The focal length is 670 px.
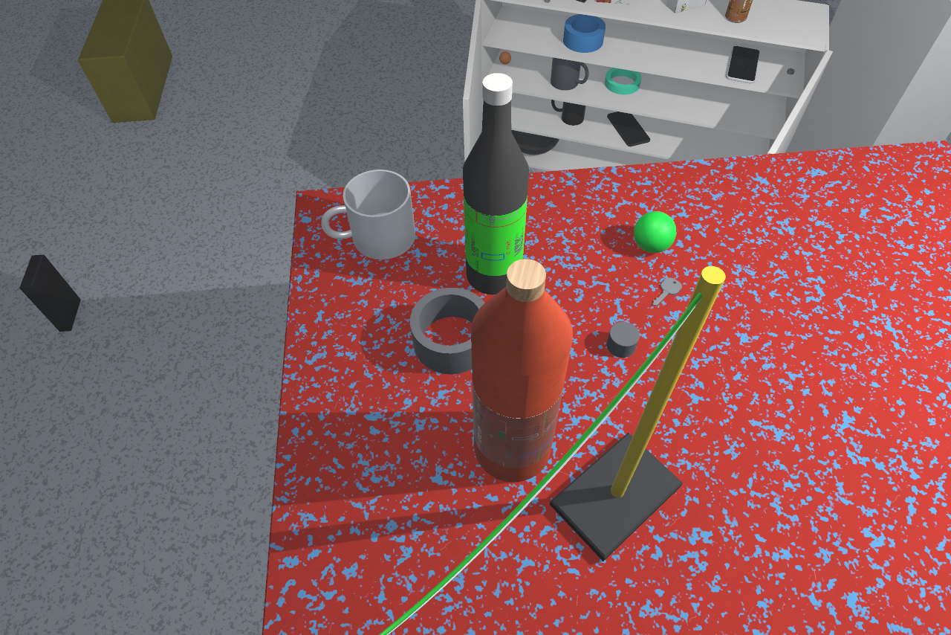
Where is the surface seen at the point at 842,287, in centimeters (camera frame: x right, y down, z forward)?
(49.1, -4.0, 89.2)

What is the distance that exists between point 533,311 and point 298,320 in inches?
17.41

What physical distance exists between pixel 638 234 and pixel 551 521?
0.406 m

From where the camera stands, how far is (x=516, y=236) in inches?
31.95

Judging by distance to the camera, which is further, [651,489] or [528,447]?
[651,489]

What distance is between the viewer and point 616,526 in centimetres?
69.4

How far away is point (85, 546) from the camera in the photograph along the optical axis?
5.286 feet

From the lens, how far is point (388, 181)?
92.4 cm

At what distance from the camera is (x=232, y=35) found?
9.414 feet

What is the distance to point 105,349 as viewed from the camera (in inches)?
76.34

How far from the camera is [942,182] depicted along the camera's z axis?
100.5 centimetres

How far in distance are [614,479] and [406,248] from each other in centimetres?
42.4

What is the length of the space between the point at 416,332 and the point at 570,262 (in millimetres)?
254

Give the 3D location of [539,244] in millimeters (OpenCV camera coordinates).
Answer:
(90, -103, 942)

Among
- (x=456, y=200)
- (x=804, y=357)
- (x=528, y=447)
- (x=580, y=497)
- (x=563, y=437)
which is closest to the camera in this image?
(x=528, y=447)

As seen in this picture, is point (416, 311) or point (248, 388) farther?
point (248, 388)

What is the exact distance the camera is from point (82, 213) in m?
2.259
